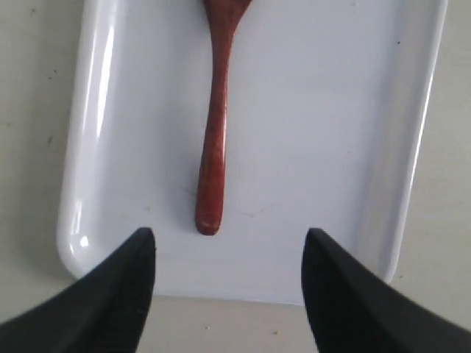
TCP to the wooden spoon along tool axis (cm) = 12
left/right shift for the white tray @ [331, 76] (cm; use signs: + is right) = 6
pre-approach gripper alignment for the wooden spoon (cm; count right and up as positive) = 0, 8
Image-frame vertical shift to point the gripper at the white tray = up
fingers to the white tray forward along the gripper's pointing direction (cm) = 12
